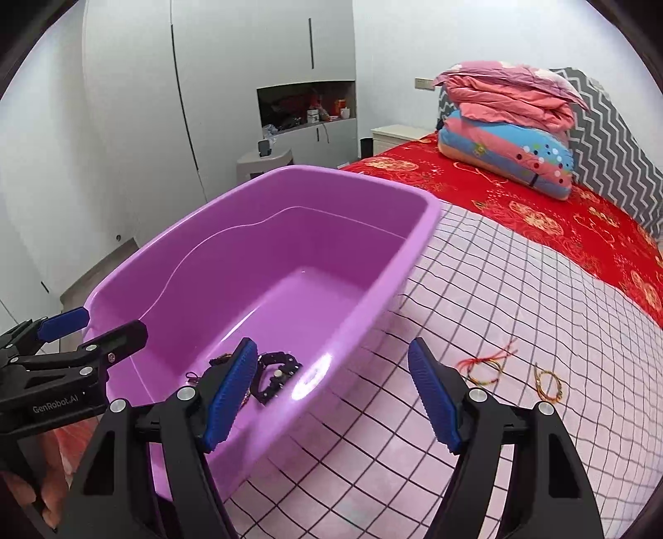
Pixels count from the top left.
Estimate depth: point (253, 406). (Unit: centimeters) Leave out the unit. 28.4
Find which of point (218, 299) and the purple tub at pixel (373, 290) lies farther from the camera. point (218, 299)
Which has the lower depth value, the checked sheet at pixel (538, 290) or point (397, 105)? checked sheet at pixel (538, 290)
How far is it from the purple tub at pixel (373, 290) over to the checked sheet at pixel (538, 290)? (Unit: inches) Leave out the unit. 18.1
